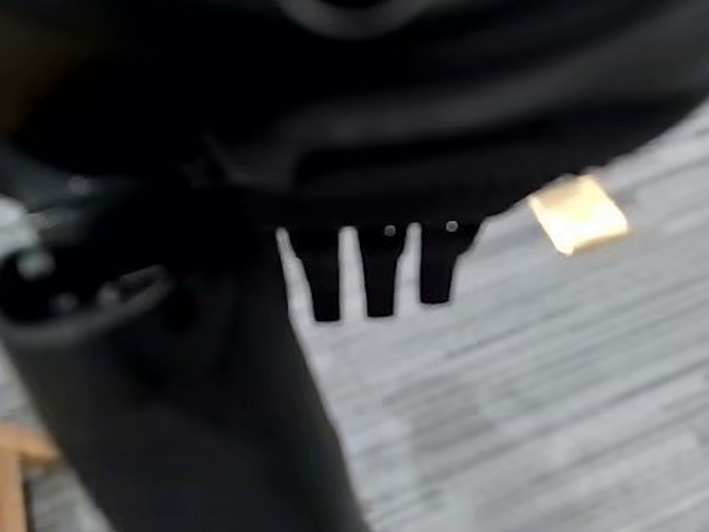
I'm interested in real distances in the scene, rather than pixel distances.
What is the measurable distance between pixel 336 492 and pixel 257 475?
0.75 inches

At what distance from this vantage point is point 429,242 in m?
0.137

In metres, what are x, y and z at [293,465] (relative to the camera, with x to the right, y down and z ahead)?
(-0.009, 0.030, 0.065)

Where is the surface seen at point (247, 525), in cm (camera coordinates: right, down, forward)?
(-1.6, 3.8, 6.5)

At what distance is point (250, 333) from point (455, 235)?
92mm

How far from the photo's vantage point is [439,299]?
17.1 centimetres

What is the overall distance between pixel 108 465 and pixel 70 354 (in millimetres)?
16

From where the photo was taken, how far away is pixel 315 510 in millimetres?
70

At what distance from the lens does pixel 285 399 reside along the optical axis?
2.50 inches

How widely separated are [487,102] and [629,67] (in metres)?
0.014

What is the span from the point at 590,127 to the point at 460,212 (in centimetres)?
2.0

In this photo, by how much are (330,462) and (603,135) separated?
0.201ft

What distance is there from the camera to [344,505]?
0.252 feet

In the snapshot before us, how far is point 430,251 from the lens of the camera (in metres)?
0.141

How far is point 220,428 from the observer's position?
2.23 inches

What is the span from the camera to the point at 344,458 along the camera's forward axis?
0.263 ft

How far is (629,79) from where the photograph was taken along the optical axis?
0.046 meters

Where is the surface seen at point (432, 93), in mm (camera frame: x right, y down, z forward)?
(7, -16, 44)
